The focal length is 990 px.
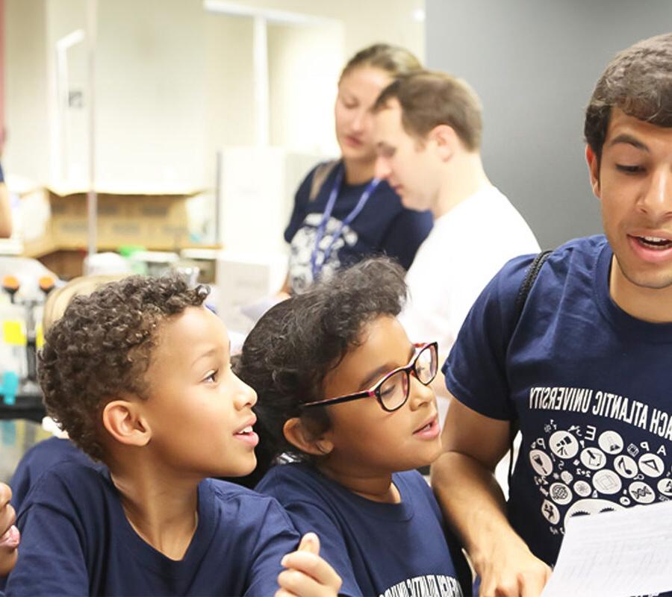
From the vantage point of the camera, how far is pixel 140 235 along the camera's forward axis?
443cm

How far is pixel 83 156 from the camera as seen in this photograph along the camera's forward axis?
6.88m

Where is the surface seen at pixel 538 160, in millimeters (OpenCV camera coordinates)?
(400, -272, 1958)

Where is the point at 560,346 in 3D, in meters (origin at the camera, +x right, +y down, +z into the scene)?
(0.29, 0.06, 1.28)

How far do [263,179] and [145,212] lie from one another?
0.93 meters

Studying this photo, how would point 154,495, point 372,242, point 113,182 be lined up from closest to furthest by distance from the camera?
point 154,495
point 372,242
point 113,182

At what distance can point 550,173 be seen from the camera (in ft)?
6.32

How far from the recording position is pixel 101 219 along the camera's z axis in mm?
4383

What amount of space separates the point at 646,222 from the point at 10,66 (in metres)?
7.05

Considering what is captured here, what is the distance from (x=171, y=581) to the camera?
1.12 m

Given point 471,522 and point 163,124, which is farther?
point 163,124

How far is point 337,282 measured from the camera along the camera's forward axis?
1409 mm

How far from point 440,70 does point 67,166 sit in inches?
196

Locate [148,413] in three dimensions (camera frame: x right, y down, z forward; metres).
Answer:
(-0.22, 0.14, 1.17)

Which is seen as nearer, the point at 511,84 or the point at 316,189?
the point at 511,84

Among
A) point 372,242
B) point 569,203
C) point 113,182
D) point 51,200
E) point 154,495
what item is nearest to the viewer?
point 154,495

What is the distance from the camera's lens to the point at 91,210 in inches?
157

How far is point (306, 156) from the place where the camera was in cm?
536

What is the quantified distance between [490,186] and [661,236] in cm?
92

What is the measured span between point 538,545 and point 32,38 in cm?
660

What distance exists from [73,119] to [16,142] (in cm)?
101

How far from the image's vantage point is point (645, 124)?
45.8 inches

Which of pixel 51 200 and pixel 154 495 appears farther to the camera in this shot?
pixel 51 200
